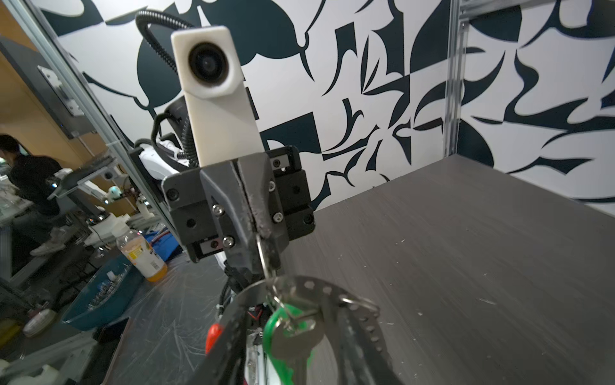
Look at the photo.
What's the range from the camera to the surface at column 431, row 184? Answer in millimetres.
Roughly 681mm from the viewpoint.
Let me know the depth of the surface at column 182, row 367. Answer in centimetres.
It's 45.3cm away.
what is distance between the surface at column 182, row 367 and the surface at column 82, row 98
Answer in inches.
My estimate is 25.3in.
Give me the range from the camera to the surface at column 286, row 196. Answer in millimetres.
I'd estimate 173mm.
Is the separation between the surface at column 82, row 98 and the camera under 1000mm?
yes
